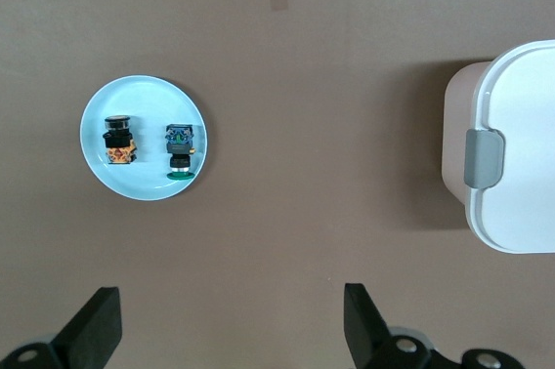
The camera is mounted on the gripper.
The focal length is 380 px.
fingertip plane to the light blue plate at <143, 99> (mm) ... 397
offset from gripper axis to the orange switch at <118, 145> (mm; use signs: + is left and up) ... (190, 36)
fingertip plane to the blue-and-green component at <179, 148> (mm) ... 377
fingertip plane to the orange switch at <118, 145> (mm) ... 377
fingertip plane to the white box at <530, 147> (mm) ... 233
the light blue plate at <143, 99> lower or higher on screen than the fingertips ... higher
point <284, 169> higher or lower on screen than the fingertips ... higher
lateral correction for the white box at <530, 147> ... right
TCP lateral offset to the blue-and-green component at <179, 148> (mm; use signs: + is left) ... 103
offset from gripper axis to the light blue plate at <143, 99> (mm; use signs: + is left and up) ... (159, 103)
